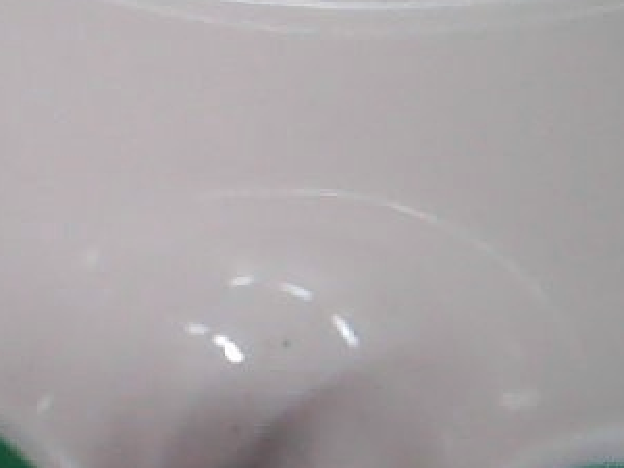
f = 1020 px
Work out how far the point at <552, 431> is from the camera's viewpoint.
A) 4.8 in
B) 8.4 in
A) 4.8 in
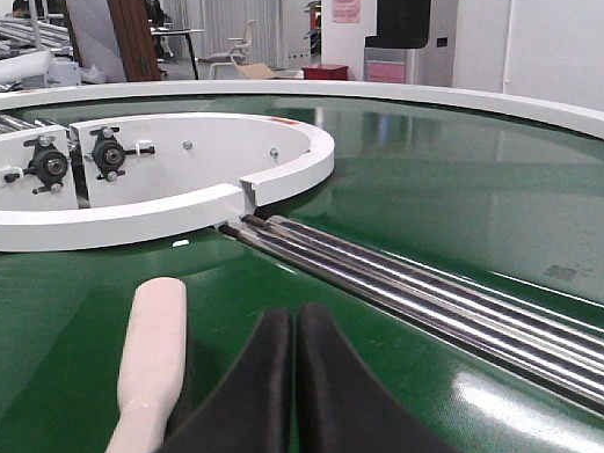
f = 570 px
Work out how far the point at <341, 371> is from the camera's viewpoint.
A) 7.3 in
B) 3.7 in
B) 3.7 in
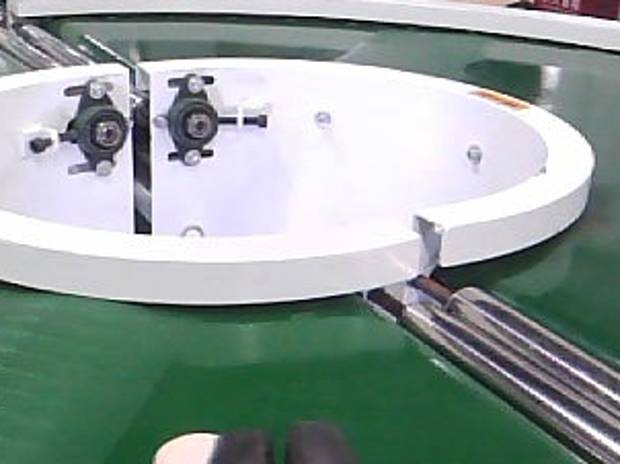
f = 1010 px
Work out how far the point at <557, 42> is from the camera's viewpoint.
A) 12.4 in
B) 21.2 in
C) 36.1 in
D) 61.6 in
D) 61.6 in
